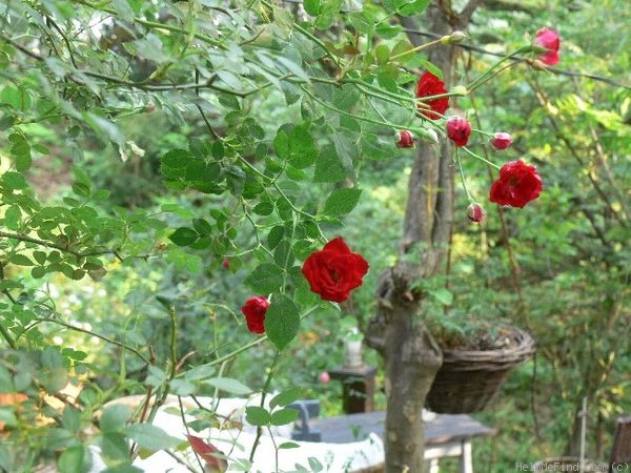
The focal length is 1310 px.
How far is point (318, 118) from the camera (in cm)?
116.3
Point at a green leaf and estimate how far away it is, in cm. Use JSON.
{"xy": [281, 321], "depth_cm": 115.3}
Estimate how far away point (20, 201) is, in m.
1.283
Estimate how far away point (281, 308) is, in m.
1.155
